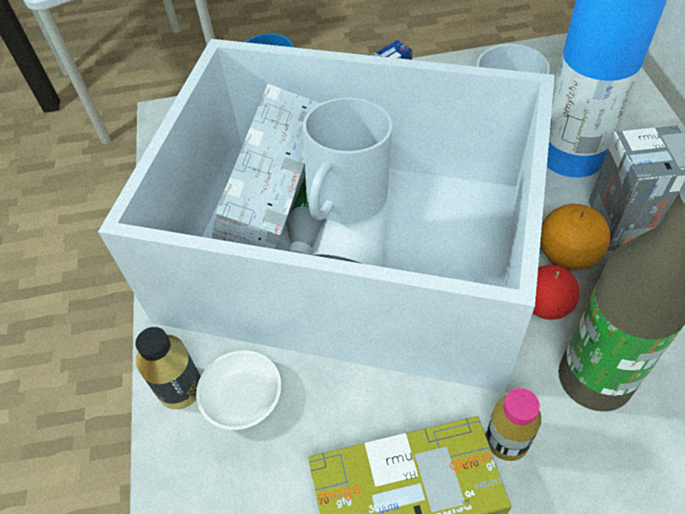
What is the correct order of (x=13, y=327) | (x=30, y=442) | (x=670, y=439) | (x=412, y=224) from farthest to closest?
(x=13, y=327) > (x=30, y=442) > (x=412, y=224) > (x=670, y=439)

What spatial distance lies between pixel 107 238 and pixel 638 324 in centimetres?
47.5

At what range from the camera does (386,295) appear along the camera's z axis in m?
0.573

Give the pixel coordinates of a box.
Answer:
(639, 181)

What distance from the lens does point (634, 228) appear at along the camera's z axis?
73.3 cm

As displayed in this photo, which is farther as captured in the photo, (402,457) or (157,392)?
(157,392)

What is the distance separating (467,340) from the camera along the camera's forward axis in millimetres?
602

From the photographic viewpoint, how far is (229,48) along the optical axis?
762 millimetres

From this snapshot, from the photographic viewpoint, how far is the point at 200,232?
804 millimetres

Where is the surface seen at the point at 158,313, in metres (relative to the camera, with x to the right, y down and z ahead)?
(-0.204, 0.063, 0.719)

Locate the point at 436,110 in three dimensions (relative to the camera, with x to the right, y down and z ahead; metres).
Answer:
(0.111, -0.173, 0.761)

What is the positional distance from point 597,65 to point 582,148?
122 millimetres

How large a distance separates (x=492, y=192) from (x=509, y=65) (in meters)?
0.180

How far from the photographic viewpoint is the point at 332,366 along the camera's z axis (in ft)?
2.292

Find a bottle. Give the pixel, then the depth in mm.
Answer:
(514, 424), 573 mm

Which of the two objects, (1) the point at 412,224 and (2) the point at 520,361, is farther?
(1) the point at 412,224

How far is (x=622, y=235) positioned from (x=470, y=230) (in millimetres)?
173

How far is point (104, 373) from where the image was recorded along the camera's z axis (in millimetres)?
1435

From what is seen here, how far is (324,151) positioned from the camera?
610mm
